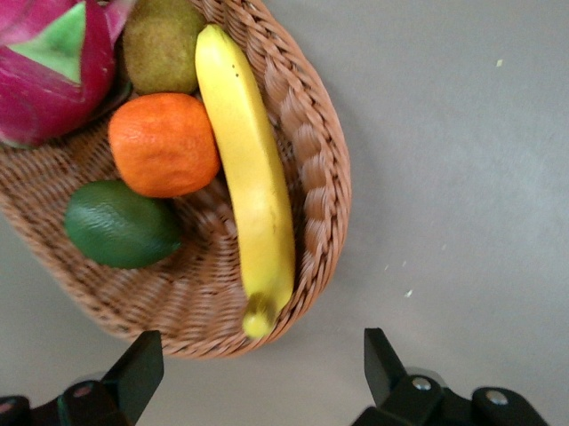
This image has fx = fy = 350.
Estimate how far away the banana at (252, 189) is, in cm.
21.6
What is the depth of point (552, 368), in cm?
26.2
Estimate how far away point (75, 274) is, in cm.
26.5
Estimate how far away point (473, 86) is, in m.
0.244
